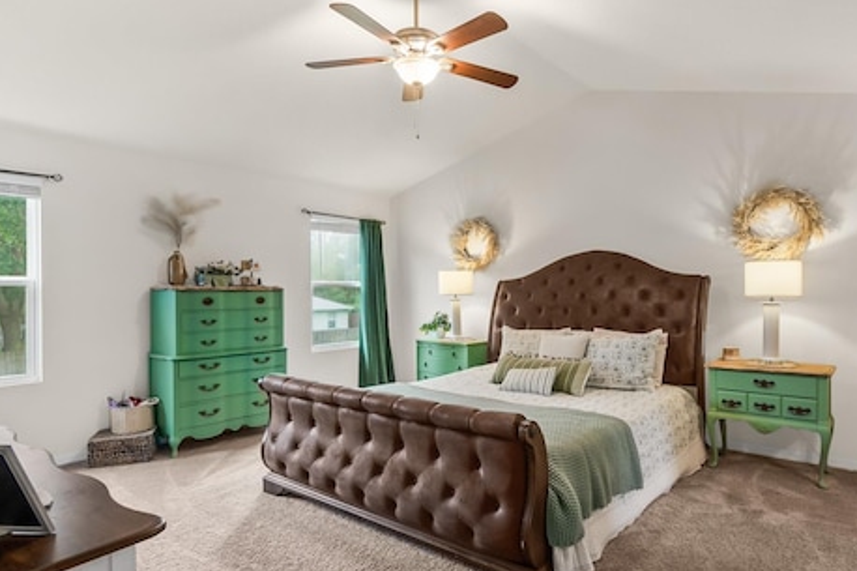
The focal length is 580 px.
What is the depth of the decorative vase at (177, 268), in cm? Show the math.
Edges: (176, 250), (177, 286)
Physical size: about 28.2 cm
Apparent size = sqrt((177 - 176)^2 + (286 - 250)^2) = 36 px
Distance = focal length * physical size / apparent size = 580 * 28.2 / 36 = 454.3 cm
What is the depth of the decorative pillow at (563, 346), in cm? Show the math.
Edges: (539, 343), (587, 345)
Physical size: about 34.8 cm
Apparent size = sqrt((587 - 539)^2 + (345 - 343)^2) = 48 px
Distance = focal length * physical size / apparent size = 580 * 34.8 / 48 = 420.5 cm
